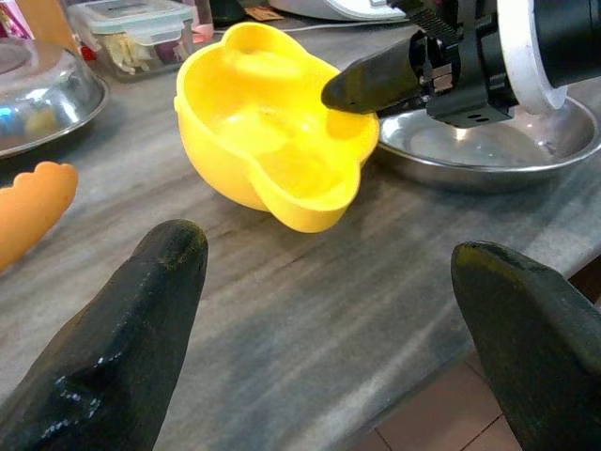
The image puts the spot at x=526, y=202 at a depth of 0.228 metres.
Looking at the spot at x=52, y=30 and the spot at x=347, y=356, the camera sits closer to the spot at x=347, y=356.
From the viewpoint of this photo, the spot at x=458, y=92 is 0.159 metres away.
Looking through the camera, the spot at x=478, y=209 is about 0.223 metres away.
